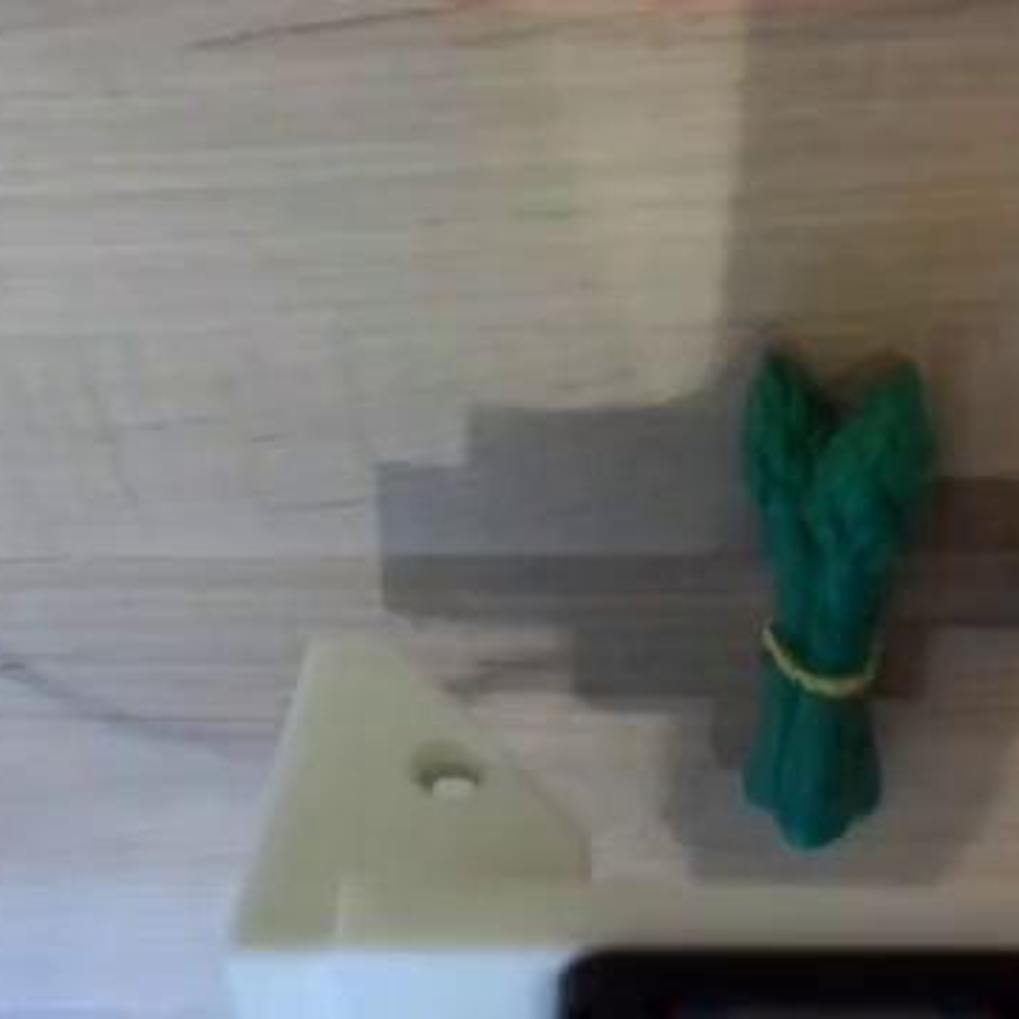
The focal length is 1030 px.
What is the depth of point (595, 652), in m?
0.214
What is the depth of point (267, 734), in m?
0.226
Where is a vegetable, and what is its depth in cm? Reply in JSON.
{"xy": [825, 593], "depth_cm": 17.7}
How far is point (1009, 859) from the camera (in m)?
0.240
